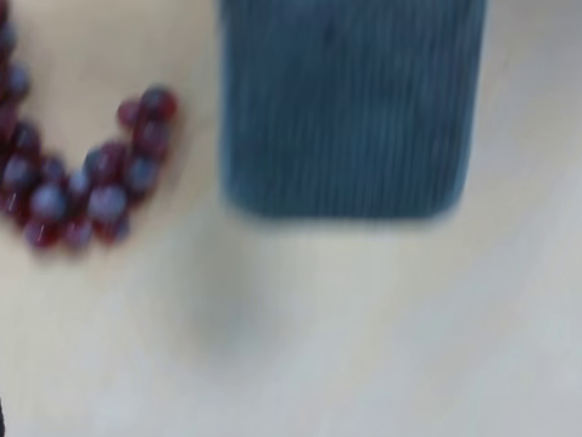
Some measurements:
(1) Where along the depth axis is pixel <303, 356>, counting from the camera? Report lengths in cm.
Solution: It's roughly 38.4 centimeters from the lens.
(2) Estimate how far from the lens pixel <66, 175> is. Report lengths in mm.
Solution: Its depth is about 387 millimeters.
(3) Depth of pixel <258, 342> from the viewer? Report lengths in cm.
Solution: Roughly 39.0 centimeters from the viewpoint.
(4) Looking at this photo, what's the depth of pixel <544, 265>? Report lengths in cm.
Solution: It's about 34.9 centimeters away.
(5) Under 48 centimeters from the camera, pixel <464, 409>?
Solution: Yep
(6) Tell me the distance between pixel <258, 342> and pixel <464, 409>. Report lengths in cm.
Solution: Approximately 10.7 centimeters.
